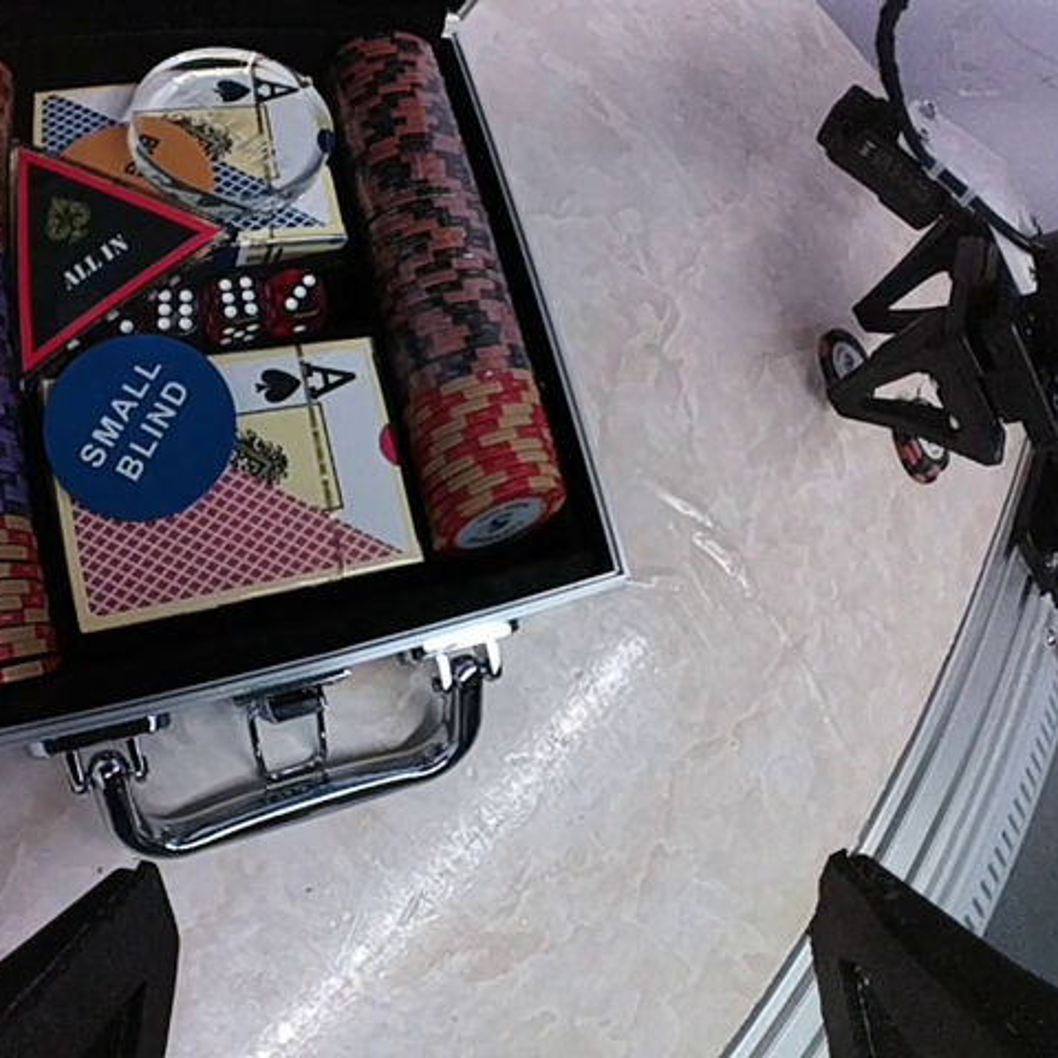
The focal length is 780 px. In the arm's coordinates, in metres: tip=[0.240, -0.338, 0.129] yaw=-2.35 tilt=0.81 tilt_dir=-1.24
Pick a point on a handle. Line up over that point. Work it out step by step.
Handle: at (325, 787)
Going straight down, the gripper lands at: (308, 819)
Error right in the picture ≈ 0.004 m
Error up in the picture ≈ 0.008 m
Picture right, in the arm's axes = (cos(yaw), sin(yaw)) = (cos(-2.35), sin(-2.35)) = (-0.703, -0.711)
Picture up, in the arm's axes = (-sin(yaw), cos(yaw)) = (0.711, -0.703)
Move = error right × picture right + error up × picture up = 0.004 × (-0.703, -0.711) + 0.008 × (0.711, -0.703) = (0.003, -0.008) m
Target = tip + move = (0.240, -0.338) + (0.003, -0.008) = (0.243, -0.346) m
Distance to move = √(0.003² + (-0.008)²) = 0.009 m
Lined up to begin with (within 0.02 m)? 0.009 < 0.02, so yes
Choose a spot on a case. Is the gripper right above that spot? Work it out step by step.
Case: at (437, 611)
Going straight down, the gripper lands at: (308, 819)
Error right in the picture ≈ 0.029 m
Error up in the picture ≈ 0.055 m
Picture right, in the arm's axes = (cos(yaw), sin(yaw)) = (cos(-2.35), sin(-2.35)) = (-0.703, -0.711)
Picture up, in the arm's axes = (-sin(yaw), cos(yaw)) = (0.711, -0.703)
Move = error right × picture right + error up × picture up = 0.029 × (-0.703, -0.711) + 0.055 × (0.711, -0.703) = (0.019, -0.059) m
Target = tip + move = (0.240, -0.338) + (0.019, -0.059) = (0.259, -0.397) m
Distance to move = √(0.019² + (-0.059)²) = 0.062 m
Lined up (within 0.02 m)? 0.062 ≥ 0.02, so no
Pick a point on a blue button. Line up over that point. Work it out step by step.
Blue button: at (137, 428)
Going straight down, the gripper lands at: (308, 819)
Error right in the picture ≈ -0.051 m
Error up in the picture ≈ 0.094 m
Picture right, in the arm's axes = (cos(yaw), sin(yaw)) = (cos(-2.35), sin(-2.35)) = (-0.703, -0.711)
Picture up, in the arm's axes = (-sin(yaw), cos(yaw)) = (0.711, -0.703)
Move = error right × picture right + error up × picture up = -0.051 × (-0.703, -0.711) + 0.094 × (0.711, -0.703) = (0.103, -0.030) m
Target = tip + move = (0.240, -0.338) + (0.103, -0.030) = (0.343, -0.368) m
Distance to move = √(0.103² + (-0.030)²) = 0.107 m
Lined up to begin with (within 0.02 m)? 0.107 ≥ 0.02, so no
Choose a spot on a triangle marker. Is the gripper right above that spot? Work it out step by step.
Triangle marker: at (98, 241)
Going straight down, the gripper lands at: (308, 819)
Error right in the picture ≈ -0.068 m
Error up in the picture ≈ 0.139 m
Picture right, in the arm's axes = (cos(yaw), sin(yaw)) = (cos(-2.35), sin(-2.35)) = (-0.703, -0.711)
Picture up, in the arm's axes = (-sin(yaw), cos(yaw)) = (0.711, -0.703)
Move = error right × picture right + error up × picture up = -0.068 × (-0.703, -0.711) + 0.139 × (0.711, -0.703) = (0.147, -0.049) m
Target = tip + move = (0.240, -0.338) + (0.147, -0.049) = (0.387, -0.387) m
Distance to move = √(0.147² + (-0.049)²) = 0.155 m
Lined up (within 0.02 m)? 0.155 ≥ 0.02, so no
